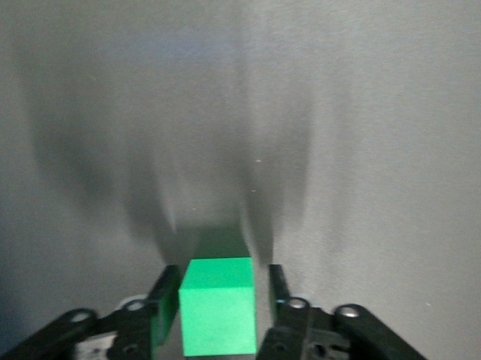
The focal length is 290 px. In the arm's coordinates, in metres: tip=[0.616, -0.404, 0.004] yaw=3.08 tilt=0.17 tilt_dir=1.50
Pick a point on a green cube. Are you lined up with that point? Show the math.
Green cube: at (218, 304)
Spot straight below the gripper: (224, 293)
Gap right in the picture ≈ -0.001 m
Gap up in the picture ≈ 0.012 m (measured parallel to the ground, though from here the point appears below the landing spot)
Picture right, in the arm's axes = (cos(yaw), sin(yaw)) = (cos(3.08), sin(3.08)) = (-0.998, 0.062)
Picture up, in the arm's axes = (-sin(yaw), cos(yaw)) = (-0.062, -0.998)
Move = gap right · picture right + gap up · picture up = -0.001 · (-0.998, 0.062) + 0.012 · (-0.062, -0.998) = (0.000, -0.012) m
New position = tip + move = (0.616, -0.404) + (0.000, -0.012) = (0.616, -0.416) m
Distance to move = √(0.000² + (-0.012)²) = 0.012 m
Lined up (within 0.02 m)? 0.012 < 0.02, so yes
